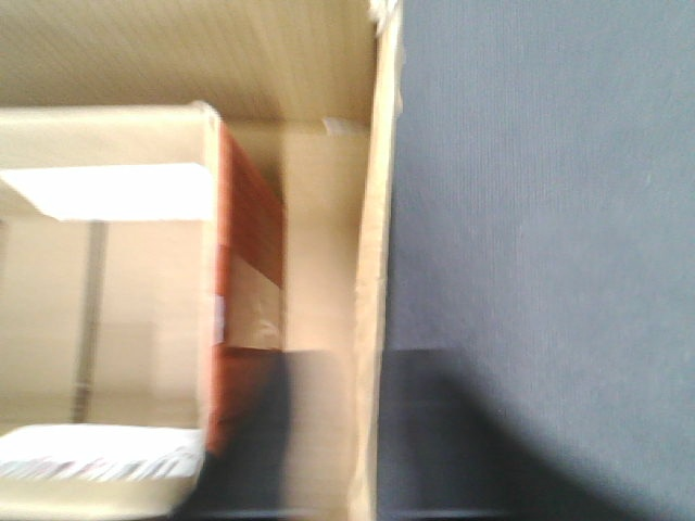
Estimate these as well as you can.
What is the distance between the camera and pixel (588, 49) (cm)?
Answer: 34.1
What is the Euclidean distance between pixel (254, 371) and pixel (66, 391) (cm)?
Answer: 18.3
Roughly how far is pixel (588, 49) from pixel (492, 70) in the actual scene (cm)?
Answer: 6.0
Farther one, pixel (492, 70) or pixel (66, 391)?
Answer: pixel (492, 70)
